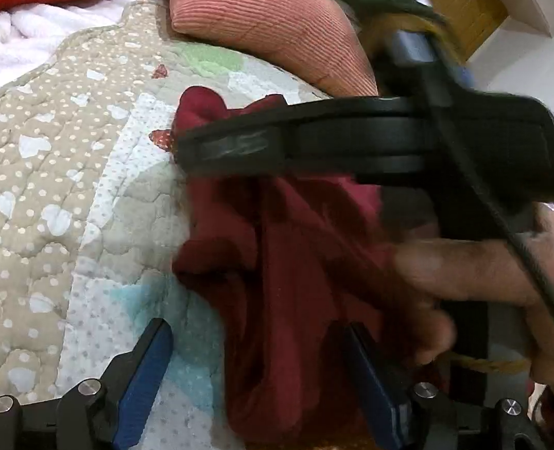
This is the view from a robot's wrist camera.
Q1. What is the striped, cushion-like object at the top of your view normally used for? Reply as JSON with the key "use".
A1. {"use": "resting or supporting the head or body"}

Q2. Range to the spot at (485, 72) in centimeters? Digits only.
A2. 242.1

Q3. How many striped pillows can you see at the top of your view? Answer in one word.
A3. One

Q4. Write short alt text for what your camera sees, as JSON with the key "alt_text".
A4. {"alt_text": "A black gripper over a crumpled maroon cloth on a patterned bed cover, with a hand at the right"}

Q5. What depth would a depth sensor at the camera report for the crumpled maroon garment seen at (296, 285) in centimeters? Digits only.
A5. 12.4

